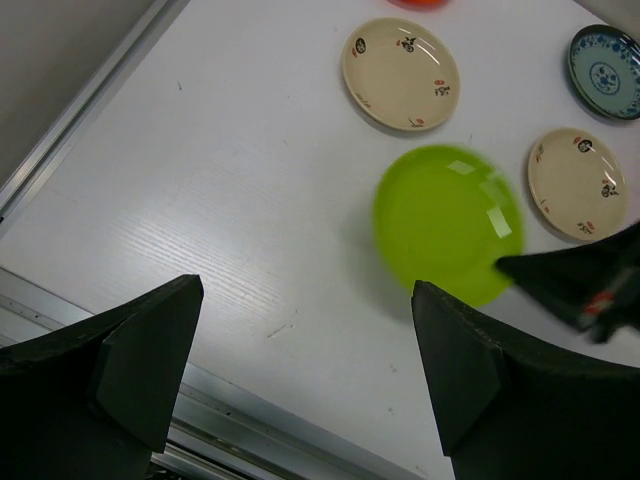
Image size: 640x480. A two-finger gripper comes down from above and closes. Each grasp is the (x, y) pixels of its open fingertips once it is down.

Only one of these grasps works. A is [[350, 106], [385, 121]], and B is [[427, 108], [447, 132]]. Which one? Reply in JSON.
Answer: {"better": "B", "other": "too_narrow"}

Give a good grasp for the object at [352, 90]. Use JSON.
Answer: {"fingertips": [[368, 11], [380, 48]]}

